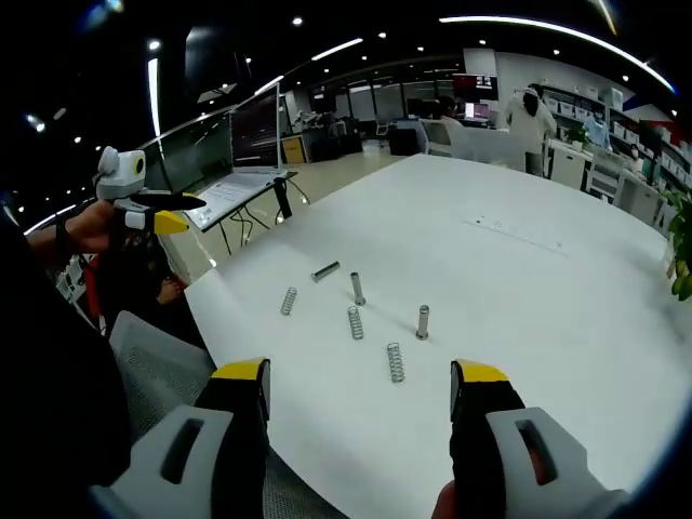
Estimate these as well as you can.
What's the distance to pixel x=518, y=320 from the camera position?
=> 27.0 cm
Give me the range from the camera to pixel x=330, y=319.
=> 34.2 cm
i need the depth for pixel x=431, y=384
=> 23.4 cm
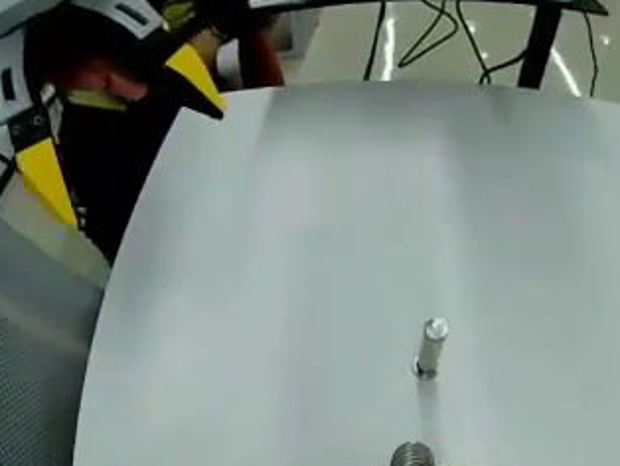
What's the distance to pixel x=391, y=289 from the camera position?
=> 27.3 cm
Give me the range from the camera to pixel x=449, y=66.
=> 189.1 cm
i need the depth for pixel x=490, y=429
=> 20.5 cm
